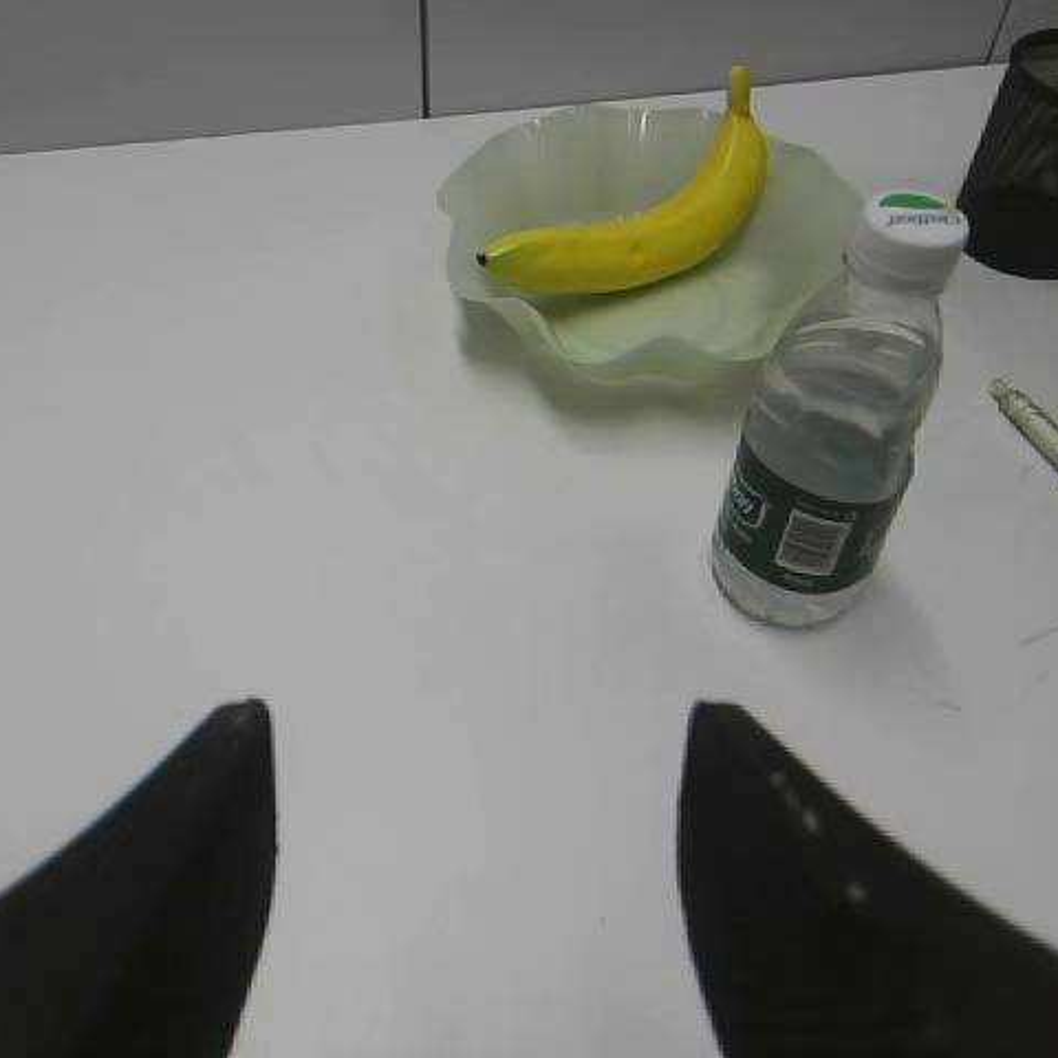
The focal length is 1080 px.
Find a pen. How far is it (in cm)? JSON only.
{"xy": [1034, 424], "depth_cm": 49.6}
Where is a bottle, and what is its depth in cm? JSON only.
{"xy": [818, 479], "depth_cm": 36.5}
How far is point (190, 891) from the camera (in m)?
0.09
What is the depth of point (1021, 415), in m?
0.50
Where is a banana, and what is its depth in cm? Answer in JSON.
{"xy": [642, 247], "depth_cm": 55.2}
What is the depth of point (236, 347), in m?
0.55
